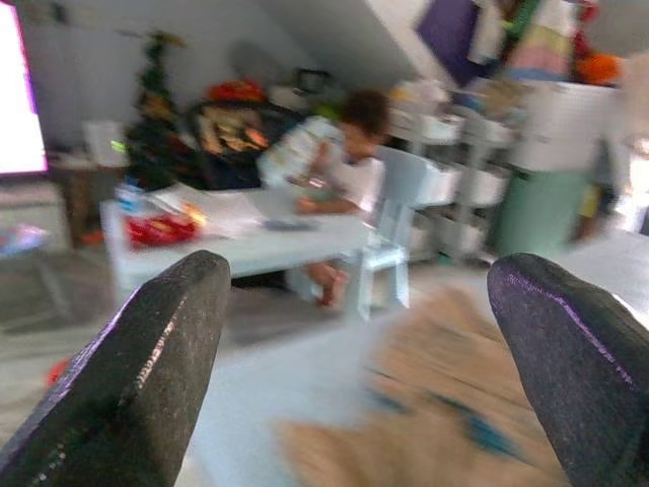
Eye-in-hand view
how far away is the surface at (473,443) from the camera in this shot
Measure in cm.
21.1 centimetres.
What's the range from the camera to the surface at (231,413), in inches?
9.8 inches.
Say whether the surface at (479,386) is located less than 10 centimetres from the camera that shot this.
No.
